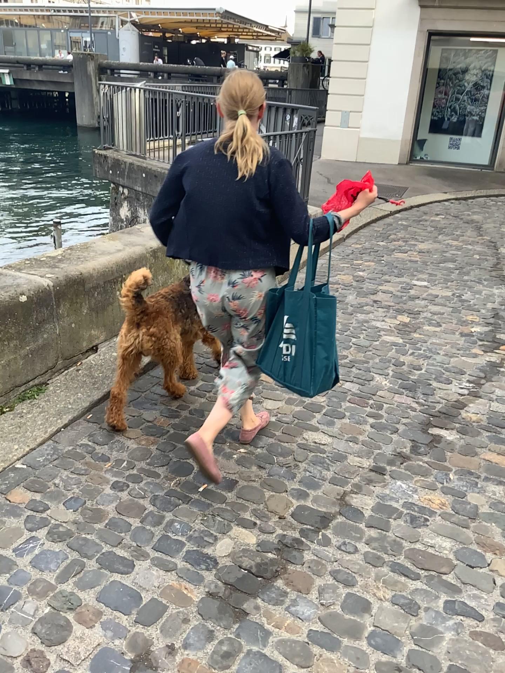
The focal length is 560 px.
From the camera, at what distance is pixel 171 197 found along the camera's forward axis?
6.53 ft

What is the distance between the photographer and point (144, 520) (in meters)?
2.08

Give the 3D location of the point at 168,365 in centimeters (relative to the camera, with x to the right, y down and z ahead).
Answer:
(-41, 18, 275)

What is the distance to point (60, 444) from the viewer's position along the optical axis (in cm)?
253

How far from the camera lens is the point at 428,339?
3592 mm

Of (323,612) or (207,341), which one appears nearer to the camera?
(323,612)

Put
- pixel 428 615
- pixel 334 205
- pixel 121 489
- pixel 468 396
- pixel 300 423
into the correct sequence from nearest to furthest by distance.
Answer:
pixel 428 615 < pixel 334 205 < pixel 121 489 < pixel 300 423 < pixel 468 396

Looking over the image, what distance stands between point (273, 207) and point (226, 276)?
0.30m

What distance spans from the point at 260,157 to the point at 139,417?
1429 millimetres

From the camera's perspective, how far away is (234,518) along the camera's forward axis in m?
2.10

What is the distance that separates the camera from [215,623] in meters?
1.68

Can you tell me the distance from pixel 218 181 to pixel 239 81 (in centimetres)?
33

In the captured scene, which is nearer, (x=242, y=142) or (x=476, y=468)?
(x=242, y=142)

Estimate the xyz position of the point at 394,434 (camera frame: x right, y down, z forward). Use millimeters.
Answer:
(668, 489, 2613)

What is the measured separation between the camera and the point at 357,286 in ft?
14.9

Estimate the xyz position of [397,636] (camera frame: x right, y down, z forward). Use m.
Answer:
(0.43, 0.91, 1.65)

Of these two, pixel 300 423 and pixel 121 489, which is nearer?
pixel 121 489

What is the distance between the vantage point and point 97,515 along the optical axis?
2.10 meters

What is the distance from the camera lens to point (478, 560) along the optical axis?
191cm

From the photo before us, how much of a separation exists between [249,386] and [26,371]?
3.74 feet

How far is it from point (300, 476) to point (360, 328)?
1646 millimetres

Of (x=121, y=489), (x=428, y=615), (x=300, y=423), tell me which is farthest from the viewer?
(x=300, y=423)

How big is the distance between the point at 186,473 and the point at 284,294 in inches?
35.5
